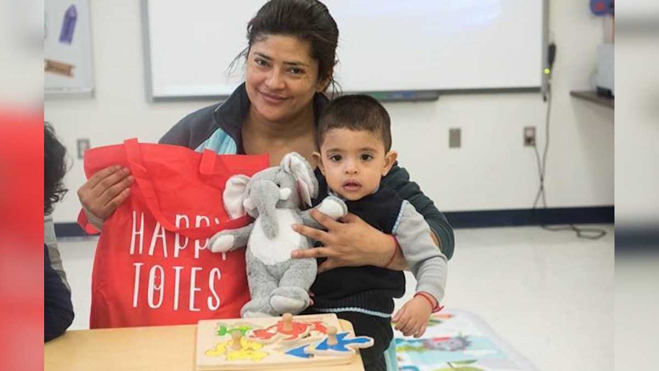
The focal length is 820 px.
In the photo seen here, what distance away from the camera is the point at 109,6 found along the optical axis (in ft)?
14.6

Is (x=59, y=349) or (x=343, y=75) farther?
(x=343, y=75)

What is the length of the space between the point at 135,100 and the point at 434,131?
1692 millimetres

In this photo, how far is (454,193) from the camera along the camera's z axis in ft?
15.8

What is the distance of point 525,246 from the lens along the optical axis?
14.5 ft

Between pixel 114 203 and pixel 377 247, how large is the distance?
0.43 m

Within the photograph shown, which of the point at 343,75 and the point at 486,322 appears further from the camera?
the point at 343,75

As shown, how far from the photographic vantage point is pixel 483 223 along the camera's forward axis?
486 centimetres

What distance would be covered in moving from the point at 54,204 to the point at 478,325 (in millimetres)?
2849

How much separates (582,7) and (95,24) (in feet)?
8.87

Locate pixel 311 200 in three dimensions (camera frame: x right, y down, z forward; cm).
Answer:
(-3, 3, 139)

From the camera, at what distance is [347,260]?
1328mm

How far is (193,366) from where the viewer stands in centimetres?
103

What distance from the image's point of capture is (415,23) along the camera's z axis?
4559 millimetres

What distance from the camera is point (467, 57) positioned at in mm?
4598

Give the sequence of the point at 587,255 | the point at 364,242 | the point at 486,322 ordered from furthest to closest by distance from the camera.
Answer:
1. the point at 587,255
2. the point at 486,322
3. the point at 364,242

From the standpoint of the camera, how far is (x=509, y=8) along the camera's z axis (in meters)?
4.56

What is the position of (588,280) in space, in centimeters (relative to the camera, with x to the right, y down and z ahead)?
(120, 44, 381)

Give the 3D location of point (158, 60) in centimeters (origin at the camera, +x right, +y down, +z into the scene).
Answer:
(-94, -68, 448)

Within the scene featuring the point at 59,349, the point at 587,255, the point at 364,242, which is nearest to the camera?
the point at 59,349

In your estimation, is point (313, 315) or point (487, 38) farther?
point (487, 38)

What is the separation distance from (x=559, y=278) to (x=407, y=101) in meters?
1.36

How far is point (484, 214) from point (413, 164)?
1.73ft
